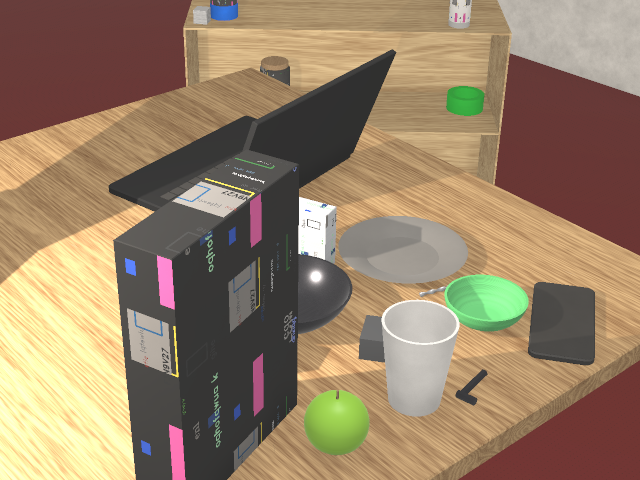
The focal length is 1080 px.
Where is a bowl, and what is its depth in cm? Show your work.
Location: (486, 302)
Endpoints: (446, 303), (528, 303)
Size in pixels = 528 - 446 = 82 px
Physical size ~ 9.5 cm
Distance = focal length * physical size / size in pixels = 1080 * 9.5 / 82 = 125.1 cm
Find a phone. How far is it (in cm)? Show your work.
Location: (562, 323)
Endpoints: (531, 320), (594, 326)
Size in pixels = sqrt((594 - 531)**2 + (326 - 320)**2) = 63 px
Physical size ~ 7.2 cm
Distance = focal length * physical size / size in pixels = 1080 * 7.2 / 63 = 123.4 cm
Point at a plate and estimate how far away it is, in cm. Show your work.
Location: (403, 249)
Endpoints: (339, 250), (467, 250)
Size in pixels = 467 - 339 = 128 px
Physical size ~ 16.4 cm
Distance = focal length * physical size / size in pixels = 1080 * 16.4 / 128 = 138.4 cm
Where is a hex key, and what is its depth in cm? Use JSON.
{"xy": [469, 387], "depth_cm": 114.9}
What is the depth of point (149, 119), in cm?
173.4
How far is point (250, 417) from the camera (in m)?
1.041
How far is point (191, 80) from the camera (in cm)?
304.8
